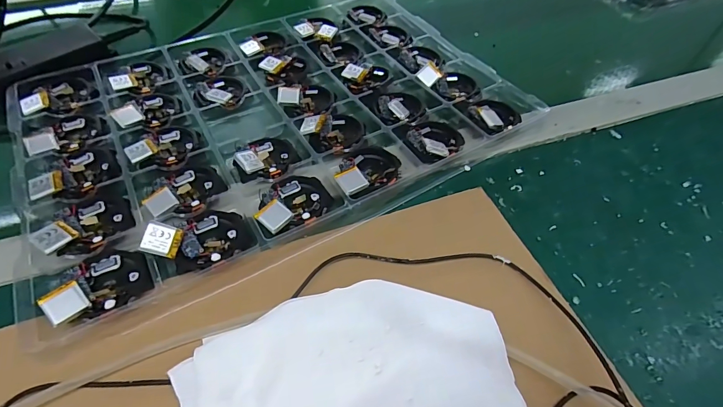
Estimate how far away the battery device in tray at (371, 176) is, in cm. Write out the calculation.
Edge pixels: (336, 183), (396, 156)
Real size ≈ 5.5 cm
Size in pixels = sqrt((396 - 336)^2 + (183 - 156)^2) = 66 px
Focal length ≈ 380 px
Distance = focal length * real size / size in pixels = 380 * 5.5 / 66 = 31.7 cm
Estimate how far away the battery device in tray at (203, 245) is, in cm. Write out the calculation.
Edge pixels: (167, 254), (254, 235)
Real size ≈ 6.4 cm
Size in pixels = sqrt((254 - 167)^2 + (254 - 235)^2) = 89 px
Distance = focal length * real size / size in pixels = 380 * 6.4 / 89 = 27.3 cm
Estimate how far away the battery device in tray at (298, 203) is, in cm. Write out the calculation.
Edge pixels: (255, 219), (324, 186)
Real size ≈ 6.1 cm
Size in pixels = sqrt((324 - 255)^2 + (219 - 186)^2) = 76 px
Distance = focal length * real size / size in pixels = 380 * 6.1 / 76 = 30.5 cm
